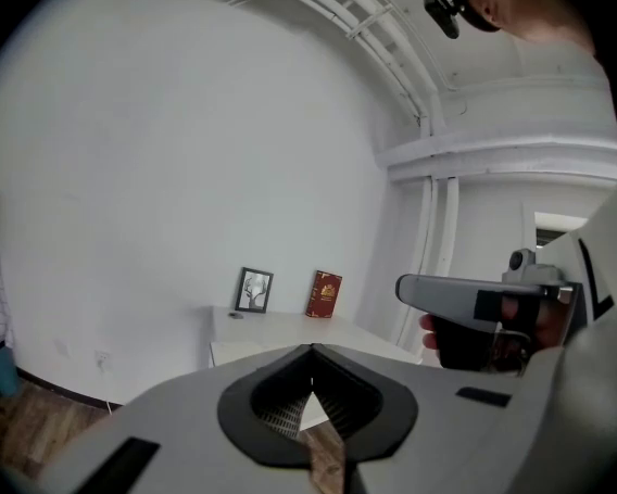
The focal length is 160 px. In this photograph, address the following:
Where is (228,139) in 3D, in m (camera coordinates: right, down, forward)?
(-0.362, -0.501, 0.646)

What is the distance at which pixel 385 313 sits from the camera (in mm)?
1282

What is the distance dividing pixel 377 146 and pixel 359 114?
1.003ft

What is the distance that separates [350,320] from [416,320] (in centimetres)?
48.1

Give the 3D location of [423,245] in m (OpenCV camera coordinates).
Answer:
(0.840, -0.020, 1.068)

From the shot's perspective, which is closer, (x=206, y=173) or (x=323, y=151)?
(x=206, y=173)

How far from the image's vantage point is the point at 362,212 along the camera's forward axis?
1.164 metres

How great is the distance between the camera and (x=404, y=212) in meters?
1.447

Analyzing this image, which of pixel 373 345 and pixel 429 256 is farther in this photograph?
pixel 429 256

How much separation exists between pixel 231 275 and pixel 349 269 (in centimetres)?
76.1

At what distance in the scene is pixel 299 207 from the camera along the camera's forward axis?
0.877 metres

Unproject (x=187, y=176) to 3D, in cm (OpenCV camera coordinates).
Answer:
(-49.7, -30.2, 56.7)

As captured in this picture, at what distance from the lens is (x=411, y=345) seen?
90.4 cm

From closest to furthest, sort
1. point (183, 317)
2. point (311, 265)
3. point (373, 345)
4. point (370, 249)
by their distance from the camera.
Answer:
1. point (183, 317)
2. point (373, 345)
3. point (311, 265)
4. point (370, 249)

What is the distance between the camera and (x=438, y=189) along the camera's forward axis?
111.3 cm

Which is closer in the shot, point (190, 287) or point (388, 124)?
point (190, 287)

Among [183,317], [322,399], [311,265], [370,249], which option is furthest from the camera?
[370,249]

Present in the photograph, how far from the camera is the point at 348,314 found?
113.7 centimetres

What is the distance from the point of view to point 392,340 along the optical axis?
1.015 metres

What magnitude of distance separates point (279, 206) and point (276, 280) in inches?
14.87

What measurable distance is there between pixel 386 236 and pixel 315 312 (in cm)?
91.3

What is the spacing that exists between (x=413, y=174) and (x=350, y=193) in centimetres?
63.3

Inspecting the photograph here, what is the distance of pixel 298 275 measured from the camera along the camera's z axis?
890mm
